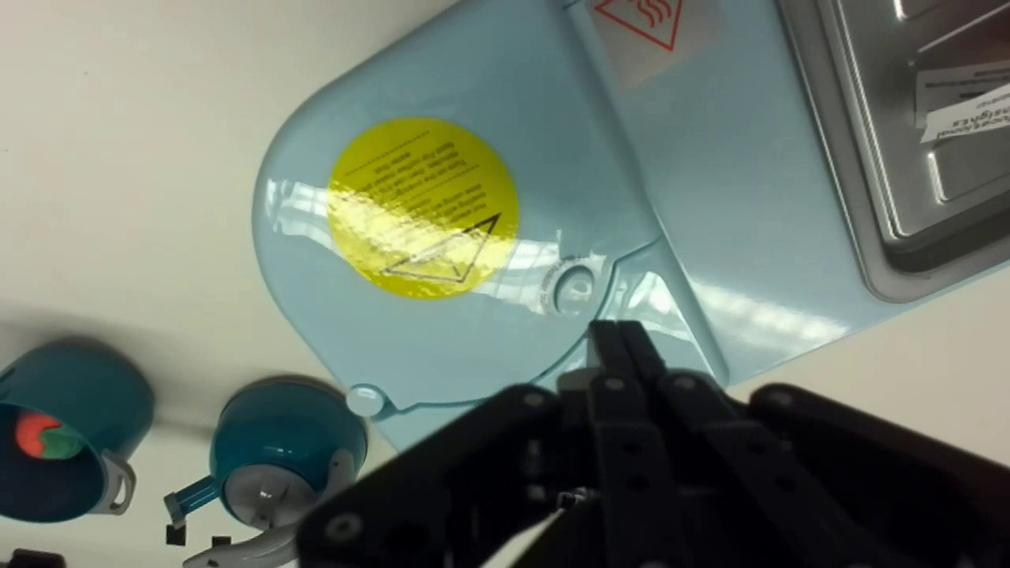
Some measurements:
<question>Find the distance between the teal pot and the camera. Round it. Use a full sentence.</question>
<answer>The depth of the teal pot is 42 cm.</answer>
<question>Across, is the large yellow sticker bigger than 10 cm?</question>
<answer>no</answer>
<question>I'm trying to figure out if the small round button-like dimple or the teal kettle is closer to the camera. Which? Use a full sentence.</question>
<answer>Between the small round button-like dimple and the teal kettle, the lens is nearest to the small round button-like dimple.</answer>
